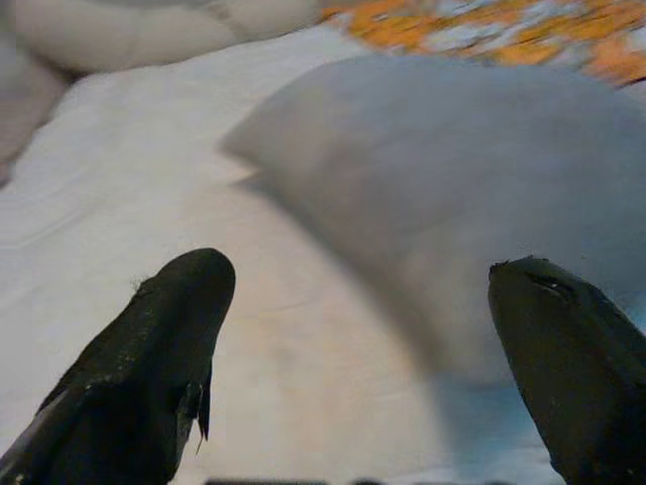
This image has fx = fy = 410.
Can you tell me which is farther away, the surface at (61, 181) or the surface at (88, 315)? surface at (61, 181)
Could you estimate how far the surface at (132, 191) is from the camera? In inches, please. Number only. 22.5
Estimate the distance between the camera and the surface at (147, 325). In inches, please. Number only. 2.7
Find the distance between the surface at (341, 23) and the camera. In inches, please. Number only. 42.3
So how far is the surface at (341, 23) from the surface at (147, 325)? In inches, please. Number only. 45.8
Depth estimate for the surface at (257, 360), please. In inches, please. Number only. 13.1
